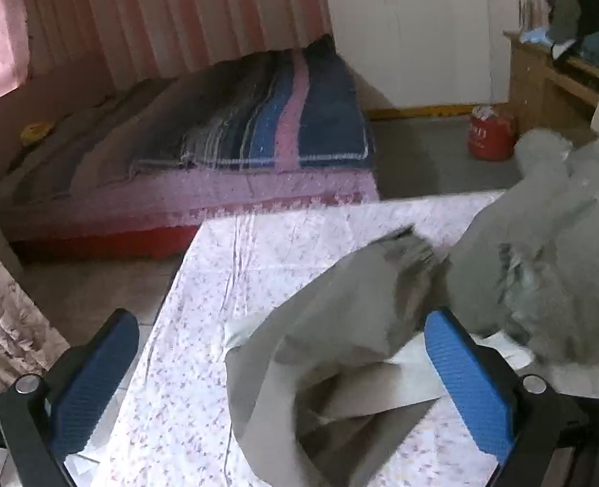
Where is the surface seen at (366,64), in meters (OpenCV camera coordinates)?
(0.480, -1.225, 2.169)

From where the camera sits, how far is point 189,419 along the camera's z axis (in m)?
0.256

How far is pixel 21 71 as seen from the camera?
1.739 metres

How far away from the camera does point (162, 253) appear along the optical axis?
1.498 meters

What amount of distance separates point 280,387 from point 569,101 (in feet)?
6.427

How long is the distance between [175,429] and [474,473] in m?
0.233

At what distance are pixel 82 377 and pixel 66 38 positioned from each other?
3409 mm

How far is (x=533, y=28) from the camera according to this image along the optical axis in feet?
5.577

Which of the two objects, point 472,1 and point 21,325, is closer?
point 21,325

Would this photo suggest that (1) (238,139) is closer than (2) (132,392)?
No

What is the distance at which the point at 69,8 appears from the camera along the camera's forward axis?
6.886ft

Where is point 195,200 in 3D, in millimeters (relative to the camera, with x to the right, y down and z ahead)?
(-398, -162, 1290)

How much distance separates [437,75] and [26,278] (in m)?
2.997

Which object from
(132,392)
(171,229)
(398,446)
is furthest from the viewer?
(171,229)

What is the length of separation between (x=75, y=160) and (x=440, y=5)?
243.5 cm

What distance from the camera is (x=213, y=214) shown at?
1.330 m

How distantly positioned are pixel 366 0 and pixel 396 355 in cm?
236.9

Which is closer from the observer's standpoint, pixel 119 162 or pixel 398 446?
pixel 398 446

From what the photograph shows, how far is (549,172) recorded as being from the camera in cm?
33.5

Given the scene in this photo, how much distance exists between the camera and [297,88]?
1.589m

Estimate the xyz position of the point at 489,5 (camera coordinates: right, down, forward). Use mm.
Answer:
(1377, -1614, 1753)

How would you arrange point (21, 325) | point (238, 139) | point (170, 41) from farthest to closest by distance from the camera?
point (170, 41) → point (238, 139) → point (21, 325)

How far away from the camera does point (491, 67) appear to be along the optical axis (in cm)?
205.7
